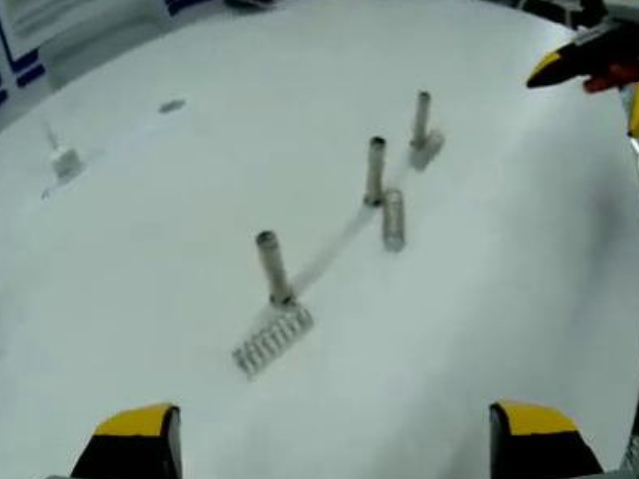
<question>Give me the range from the camera to pixel <542, 134>. I need it in cm.</question>
<answer>34.4 centimetres</answer>
<question>How far is pixel <381, 295> from where the picture was taken? I need it in cm.</question>
<answer>21.5 centimetres</answer>
<question>Which sits closer to the camera, pixel <87, 50> or pixel <502, 162>, in this frame?</question>
<answer>Pixel <502, 162></answer>
<question>Pixel <413, 478> closer than 7 centimetres to the lens? True or false?</question>
<answer>False</answer>
